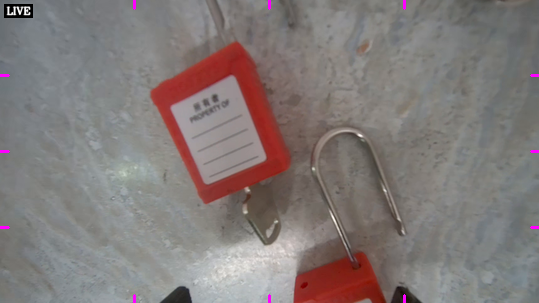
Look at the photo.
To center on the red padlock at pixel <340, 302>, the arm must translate right.
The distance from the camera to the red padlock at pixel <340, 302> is 9.3 cm.
